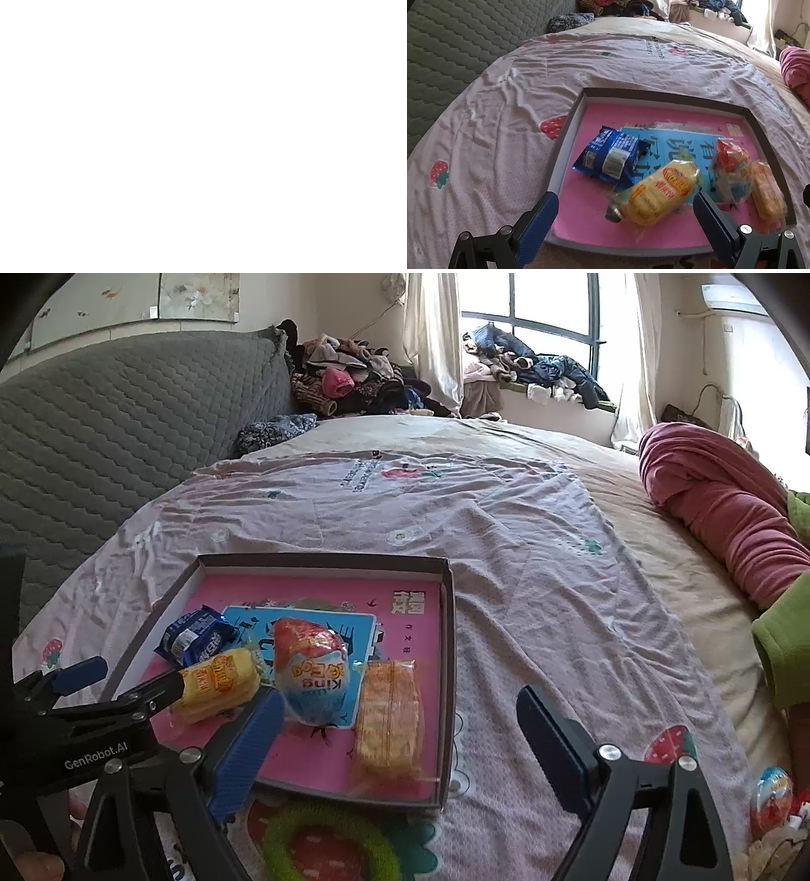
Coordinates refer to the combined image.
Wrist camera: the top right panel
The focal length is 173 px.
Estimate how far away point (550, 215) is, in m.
0.09
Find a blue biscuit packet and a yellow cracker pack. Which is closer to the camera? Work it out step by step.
Blue biscuit packet: pixel (611, 157), depth ≈ 18.2 cm
Yellow cracker pack: pixel (659, 193), depth ≈ 15.5 cm
Compare the depths: 15.5 < 18.2
Closer to the camera: yellow cracker pack
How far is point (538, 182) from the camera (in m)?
0.19
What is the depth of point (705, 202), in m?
0.09
